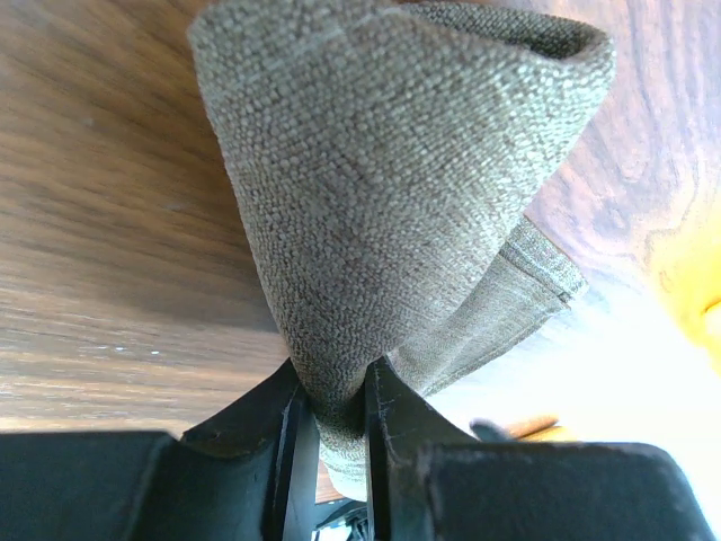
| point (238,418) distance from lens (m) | 0.08 |
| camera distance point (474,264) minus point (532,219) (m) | -0.04 |
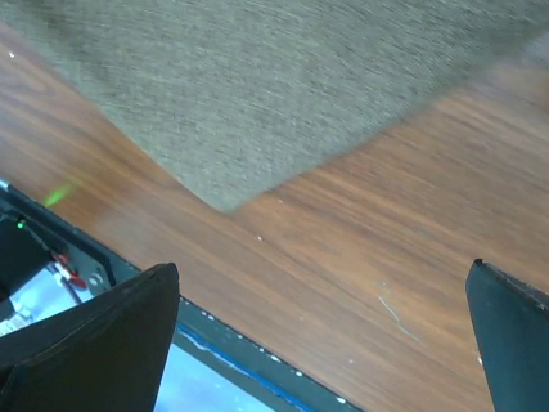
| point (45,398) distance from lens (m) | 0.08 |
